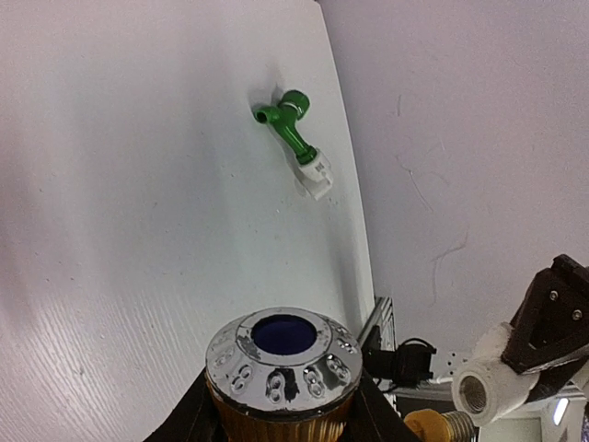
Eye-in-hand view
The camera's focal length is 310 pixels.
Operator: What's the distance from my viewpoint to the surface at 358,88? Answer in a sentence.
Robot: The camera's distance to the surface at 358,88 comes out to 62.2 centimetres.
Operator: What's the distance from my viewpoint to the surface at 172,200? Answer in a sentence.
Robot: The camera's distance to the surface at 172,200 comes out to 25.6 centimetres.
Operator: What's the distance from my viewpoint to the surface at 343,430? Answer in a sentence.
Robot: The camera's distance to the surface at 343,430 comes out to 7.0 centimetres.
